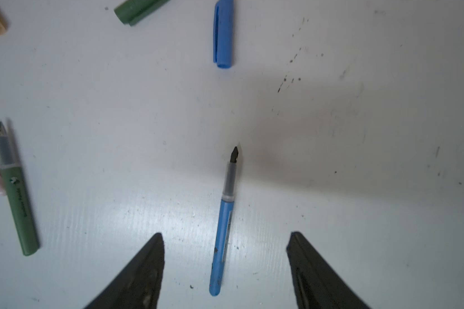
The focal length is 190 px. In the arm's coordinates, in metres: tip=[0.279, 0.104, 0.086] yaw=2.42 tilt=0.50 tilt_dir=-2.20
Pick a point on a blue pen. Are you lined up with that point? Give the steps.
Blue pen: pixel (227, 202)
Where the gripper would land: (229, 200)
Offset right in the image: about -0.002 m
Offset up in the image: about -0.001 m
Image right, in the arm's axes = (cos(yaw), sin(yaw)) = (cos(2.42), sin(2.42)) = (-0.751, 0.661)
Image up, in the arm's axes = (-sin(yaw), cos(yaw)) = (-0.661, -0.751)
Move = offset right * image right + offset up * image up = -0.002 * (-0.751, 0.661) + (-0.001) * (-0.661, -0.751) = (0.002, -0.001) m
Target = tip + move = (0.279, 0.104) + (0.002, -0.001) = (0.281, 0.103) m
Distance to move = sqrt(0.002^2 + (-0.001)^2) = 0.002 m
Lined up (within 0.02 m)? 0.002 < 0.02, so yes
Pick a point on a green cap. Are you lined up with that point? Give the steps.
Green cap: pixel (141, 4)
Where the gripper would land: (229, 200)
Offset right in the image: about -0.077 m
Offset up in the image: about 0.162 m
Image right, in the arm's axes = (cos(yaw), sin(yaw)) = (cos(2.42), sin(2.42)) = (-0.751, 0.661)
Image up, in the arm's axes = (-sin(yaw), cos(yaw)) = (-0.661, -0.751)
Move = offset right * image right + offset up * image up = -0.077 * (-0.751, 0.661) + 0.162 * (-0.661, -0.751) = (-0.049, -0.173) m
Target = tip + move = (0.279, 0.104) + (-0.049, -0.173) = (0.230, -0.069) m
Distance to move = sqrt((-0.049)^2 + (-0.173)^2) = 0.180 m
Lined up (within 0.02 m)? 0.180 >= 0.02, so no
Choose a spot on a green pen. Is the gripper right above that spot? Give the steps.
Green pen: pixel (11, 170)
Where the gripper would land: (229, 200)
Offset right in the image: about -0.207 m
Offset up in the image: about 0.025 m
Image right, in the arm's axes = (cos(yaw), sin(yaw)) = (cos(2.42), sin(2.42)) = (-0.751, 0.661)
Image up, in the arm's axes = (-sin(yaw), cos(yaw)) = (-0.661, -0.751)
Move = offset right * image right + offset up * image up = -0.207 * (-0.751, 0.661) + 0.025 * (-0.661, -0.751) = (0.139, -0.156) m
Target = tip + move = (0.279, 0.104) + (0.139, -0.156) = (0.418, -0.052) m
Distance to move = sqrt(0.139^2 + (-0.156)^2) = 0.209 m
Lined up (within 0.02 m)? 0.209 >= 0.02, so no
